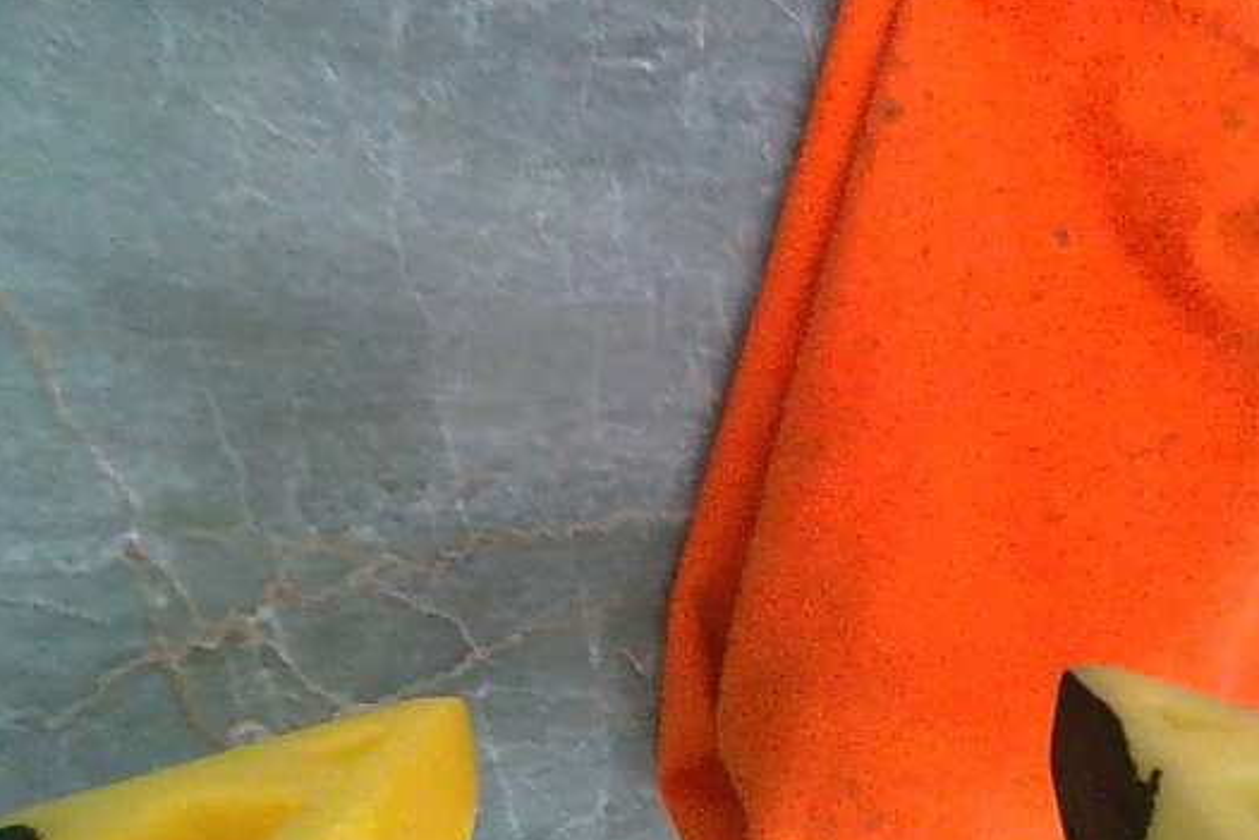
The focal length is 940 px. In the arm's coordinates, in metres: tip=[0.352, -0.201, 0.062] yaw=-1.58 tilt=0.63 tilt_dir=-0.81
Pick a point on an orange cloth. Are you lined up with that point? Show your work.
Orange cloth: at (1087, 398)
Going straight down, the gripper lands at: (607, 602)
Error right in the image ≈ 0.078 m
Error up in the image ≈ 0.028 m
Image right, in the arm's axes = (cos(yaw), sin(yaw)) = (cos(-1.58), sin(-1.58)) = (-0.009, -1.000)
Image up, in the arm's axes = (-sin(yaw), cos(yaw)) = (1.000, -0.009)
Move = error right × image right + error up × image up = 0.078 × (-0.009, -1.000) + 0.028 × (1.000, -0.009) = (0.027, -0.078) m
Goal = tip + move = (0.352, -0.201) + (0.027, -0.078) = (0.379, -0.279) m
Distance to move = √(0.027² + (-0.078)²) = 0.083 m
Lined up (within 0.02 m)? 0.083 ≥ 0.02, so no
